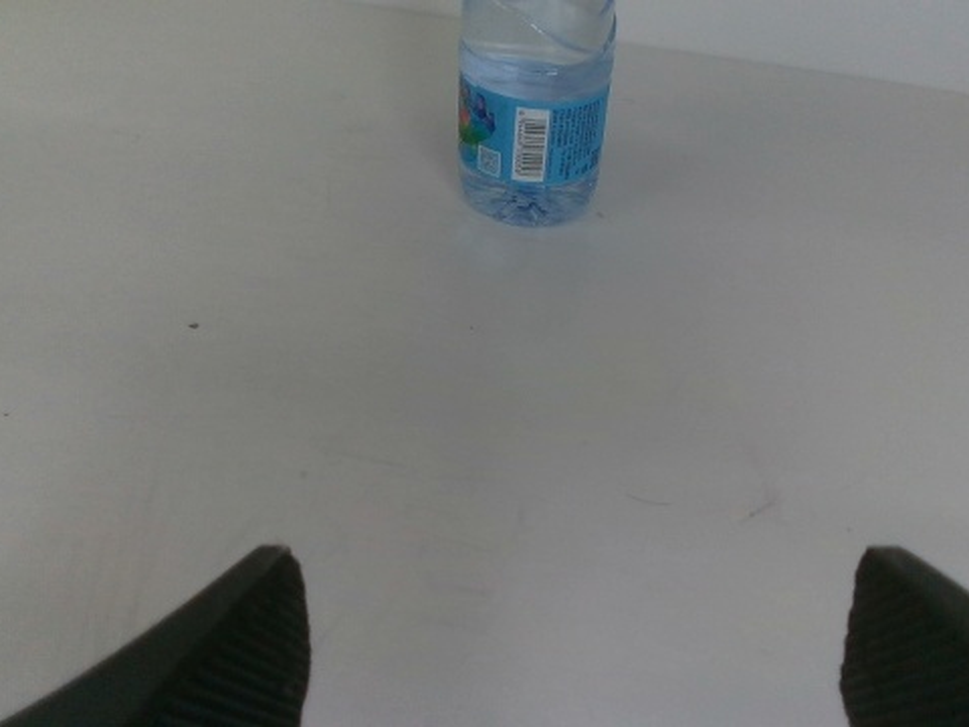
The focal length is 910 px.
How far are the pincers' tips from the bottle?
28.8 centimeters
